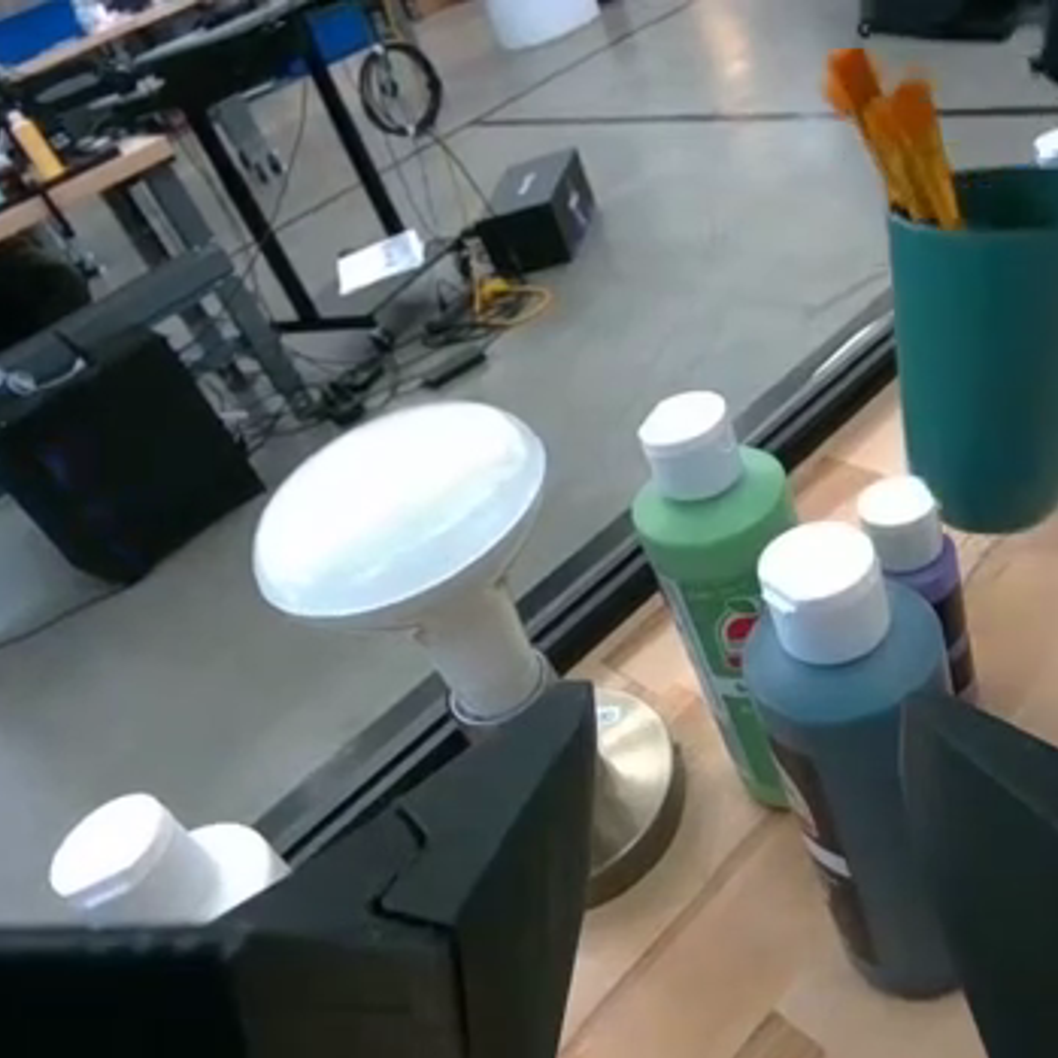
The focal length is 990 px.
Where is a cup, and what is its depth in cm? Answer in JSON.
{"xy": [1001, 338], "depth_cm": 32.9}
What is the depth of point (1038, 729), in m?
0.36
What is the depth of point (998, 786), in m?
0.08
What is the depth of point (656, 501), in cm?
30.1
